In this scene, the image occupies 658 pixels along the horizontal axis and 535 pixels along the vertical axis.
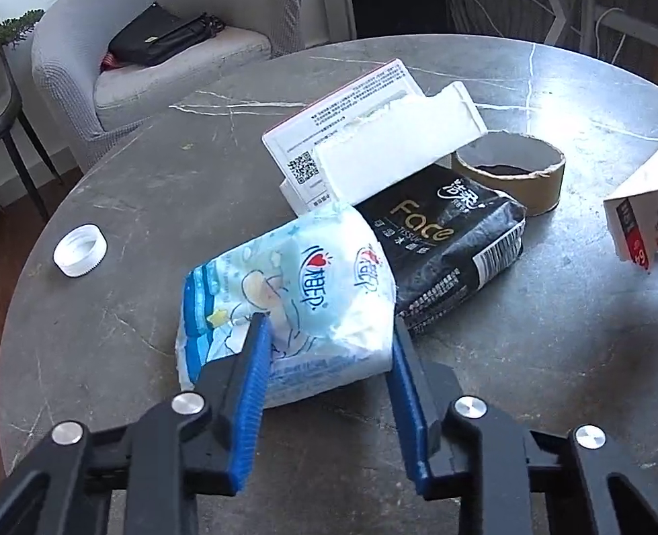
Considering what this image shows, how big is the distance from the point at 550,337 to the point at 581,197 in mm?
84

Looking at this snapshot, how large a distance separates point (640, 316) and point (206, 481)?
0.509ft

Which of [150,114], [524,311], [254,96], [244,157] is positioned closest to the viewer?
[524,311]

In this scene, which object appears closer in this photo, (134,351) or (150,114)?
(134,351)

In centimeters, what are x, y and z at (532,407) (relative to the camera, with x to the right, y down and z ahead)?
(6.5, 4.7, 11.6)

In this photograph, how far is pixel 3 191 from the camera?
4.191 ft

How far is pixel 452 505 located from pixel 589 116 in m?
0.244

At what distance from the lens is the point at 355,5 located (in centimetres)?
128.3

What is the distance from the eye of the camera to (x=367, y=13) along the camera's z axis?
131.7cm

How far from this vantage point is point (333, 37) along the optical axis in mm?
1506

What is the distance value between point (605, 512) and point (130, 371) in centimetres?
16.0

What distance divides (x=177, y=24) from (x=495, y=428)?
4.192 feet

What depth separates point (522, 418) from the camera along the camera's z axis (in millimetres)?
115

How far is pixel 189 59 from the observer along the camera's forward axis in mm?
905

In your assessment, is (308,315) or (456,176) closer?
(308,315)

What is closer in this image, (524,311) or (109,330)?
(524,311)

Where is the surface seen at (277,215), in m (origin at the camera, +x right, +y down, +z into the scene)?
(-0.025, -0.025, 0.199)

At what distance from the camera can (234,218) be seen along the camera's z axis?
0.202 metres

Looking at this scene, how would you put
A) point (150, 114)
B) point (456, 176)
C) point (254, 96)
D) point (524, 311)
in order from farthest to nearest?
1. point (150, 114)
2. point (254, 96)
3. point (456, 176)
4. point (524, 311)

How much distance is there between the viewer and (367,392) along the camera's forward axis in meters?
0.131

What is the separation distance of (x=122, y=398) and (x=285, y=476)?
0.235 ft

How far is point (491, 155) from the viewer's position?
0.636ft

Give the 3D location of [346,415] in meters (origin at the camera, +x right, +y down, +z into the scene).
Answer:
(0.006, 0.048, 0.127)
